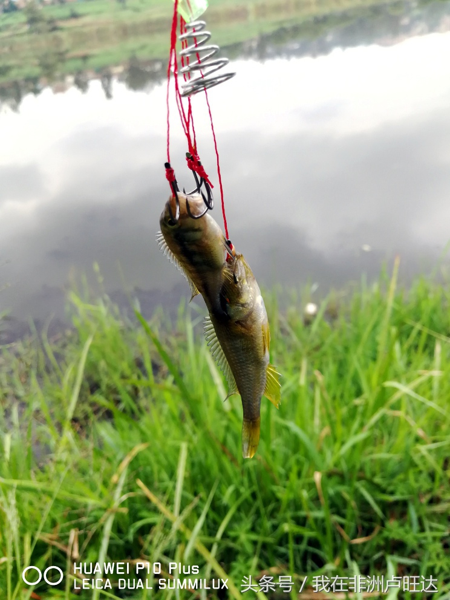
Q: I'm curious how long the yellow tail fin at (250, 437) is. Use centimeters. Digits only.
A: 1.8
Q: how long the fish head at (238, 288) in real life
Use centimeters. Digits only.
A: 2.8
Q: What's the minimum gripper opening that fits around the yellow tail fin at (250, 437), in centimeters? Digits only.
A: 0.8
